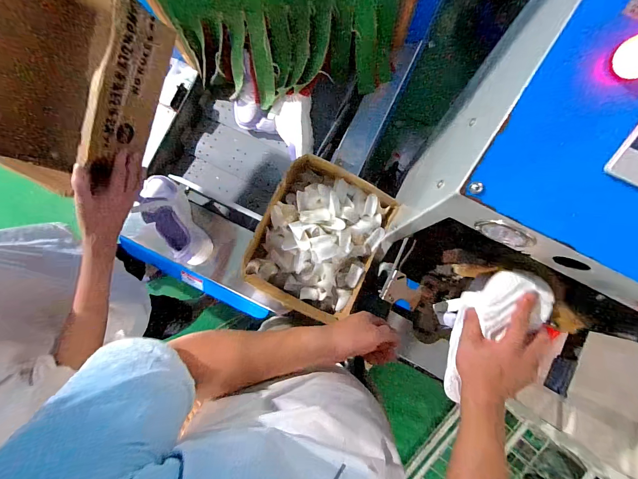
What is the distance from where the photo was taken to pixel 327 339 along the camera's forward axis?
43.6 cm

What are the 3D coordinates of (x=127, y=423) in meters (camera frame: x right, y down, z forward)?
(-0.162, 0.155, 0.248)

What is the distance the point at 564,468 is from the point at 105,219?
1354mm

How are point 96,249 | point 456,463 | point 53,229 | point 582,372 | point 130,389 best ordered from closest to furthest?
1. point 130,389
2. point 456,463
3. point 96,249
4. point 53,229
5. point 582,372

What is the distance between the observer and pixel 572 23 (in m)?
0.223

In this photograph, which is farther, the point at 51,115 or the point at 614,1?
the point at 51,115

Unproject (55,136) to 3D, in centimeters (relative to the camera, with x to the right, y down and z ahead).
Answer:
(-51.9, -20.3, 58.0)

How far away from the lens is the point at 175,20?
2.164ft

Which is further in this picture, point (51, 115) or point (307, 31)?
point (307, 31)

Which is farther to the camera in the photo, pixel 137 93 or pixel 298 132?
pixel 298 132

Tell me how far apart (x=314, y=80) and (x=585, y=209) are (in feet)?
2.102

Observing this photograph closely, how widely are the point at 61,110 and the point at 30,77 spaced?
0.065 m

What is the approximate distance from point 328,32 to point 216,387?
29.24 inches

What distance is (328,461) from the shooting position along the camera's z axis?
31.4cm

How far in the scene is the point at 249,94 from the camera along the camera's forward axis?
0.773 metres

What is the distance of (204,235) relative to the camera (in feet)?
2.416

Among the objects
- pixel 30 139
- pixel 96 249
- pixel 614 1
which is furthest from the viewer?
pixel 30 139

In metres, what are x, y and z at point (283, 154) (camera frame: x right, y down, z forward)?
(-0.099, -0.240, 0.829)

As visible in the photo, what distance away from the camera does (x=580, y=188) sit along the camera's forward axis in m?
0.252

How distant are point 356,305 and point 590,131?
507 mm

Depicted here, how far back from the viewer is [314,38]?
2.216 ft

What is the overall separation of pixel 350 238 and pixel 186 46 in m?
0.622

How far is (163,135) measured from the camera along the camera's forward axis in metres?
0.795
